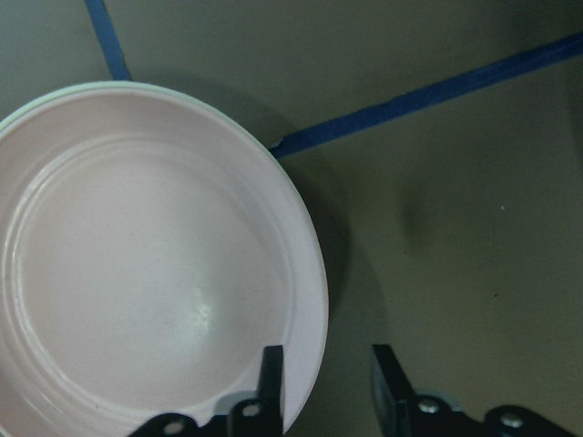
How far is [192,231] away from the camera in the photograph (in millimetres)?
231

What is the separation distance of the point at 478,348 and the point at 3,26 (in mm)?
317

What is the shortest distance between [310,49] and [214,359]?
177mm

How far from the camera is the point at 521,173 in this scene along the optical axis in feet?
0.714

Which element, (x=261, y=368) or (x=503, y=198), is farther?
(x=503, y=198)

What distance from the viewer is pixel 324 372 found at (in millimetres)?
242

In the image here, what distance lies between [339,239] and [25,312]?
185 millimetres

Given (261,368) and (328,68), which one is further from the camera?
(328,68)

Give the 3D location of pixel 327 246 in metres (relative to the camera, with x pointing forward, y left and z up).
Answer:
(0.231, -0.018, -0.016)

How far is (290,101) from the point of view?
0.223m

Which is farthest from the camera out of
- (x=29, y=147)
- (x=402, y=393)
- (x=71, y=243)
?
(x=71, y=243)

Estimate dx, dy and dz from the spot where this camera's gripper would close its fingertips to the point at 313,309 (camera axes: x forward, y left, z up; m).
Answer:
(0.055, 0.002, 0.011)

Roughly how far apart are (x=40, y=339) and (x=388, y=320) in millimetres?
200

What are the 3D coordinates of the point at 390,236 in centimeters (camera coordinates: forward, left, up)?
(22.8, -5.1, -1.0)

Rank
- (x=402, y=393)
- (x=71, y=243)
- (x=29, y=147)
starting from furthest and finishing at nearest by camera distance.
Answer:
(x=71, y=243), (x=29, y=147), (x=402, y=393)

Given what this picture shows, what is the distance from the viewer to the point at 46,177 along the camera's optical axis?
0.225 metres

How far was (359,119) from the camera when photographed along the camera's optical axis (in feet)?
0.723

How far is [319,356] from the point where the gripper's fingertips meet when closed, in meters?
0.051

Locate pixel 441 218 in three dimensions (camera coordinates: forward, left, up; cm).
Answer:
(22.4, -7.8, -0.1)

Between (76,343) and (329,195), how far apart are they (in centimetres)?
17.0

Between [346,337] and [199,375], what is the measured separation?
0.120 meters

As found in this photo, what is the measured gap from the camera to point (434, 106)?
21.7 cm

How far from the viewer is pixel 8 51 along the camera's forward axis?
0.233 metres

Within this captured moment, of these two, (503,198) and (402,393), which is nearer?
(402,393)

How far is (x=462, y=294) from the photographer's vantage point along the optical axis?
229 millimetres

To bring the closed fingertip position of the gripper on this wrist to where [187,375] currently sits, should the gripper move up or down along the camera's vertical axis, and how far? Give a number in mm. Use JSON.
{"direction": "down", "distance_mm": 32}

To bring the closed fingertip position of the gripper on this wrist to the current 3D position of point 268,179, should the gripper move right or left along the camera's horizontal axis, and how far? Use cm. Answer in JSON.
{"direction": "left", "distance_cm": 2.6}
